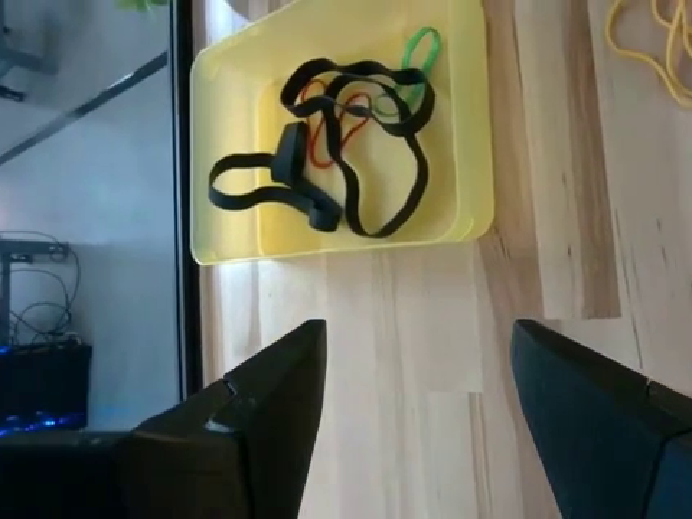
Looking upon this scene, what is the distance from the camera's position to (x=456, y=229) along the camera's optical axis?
0.26 metres

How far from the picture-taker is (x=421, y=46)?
34.4 centimetres

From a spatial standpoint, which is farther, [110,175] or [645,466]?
[110,175]

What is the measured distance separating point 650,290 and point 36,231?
373.5 centimetres

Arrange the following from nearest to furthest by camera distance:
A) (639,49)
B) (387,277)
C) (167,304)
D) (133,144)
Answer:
1. (639,49)
2. (387,277)
3. (167,304)
4. (133,144)

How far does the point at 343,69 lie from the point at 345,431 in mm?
294

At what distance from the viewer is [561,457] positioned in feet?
0.27

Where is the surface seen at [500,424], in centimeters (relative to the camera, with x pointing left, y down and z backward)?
(-10.0, 10.7, -29.2)

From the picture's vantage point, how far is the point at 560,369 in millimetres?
80

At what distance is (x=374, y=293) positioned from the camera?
0.36 m

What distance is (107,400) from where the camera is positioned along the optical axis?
2553 mm

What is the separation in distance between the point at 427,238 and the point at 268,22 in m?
0.21

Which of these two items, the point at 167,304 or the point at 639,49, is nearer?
the point at 639,49

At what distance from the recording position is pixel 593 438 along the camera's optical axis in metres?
0.07

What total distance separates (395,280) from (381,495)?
0.16 m

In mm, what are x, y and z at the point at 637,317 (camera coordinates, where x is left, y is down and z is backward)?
(-162, 32, -244)

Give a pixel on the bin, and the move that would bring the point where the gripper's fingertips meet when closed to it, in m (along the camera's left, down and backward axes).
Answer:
(463,130), offset (-0.049, -0.096, -0.161)

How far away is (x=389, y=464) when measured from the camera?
34.7 cm
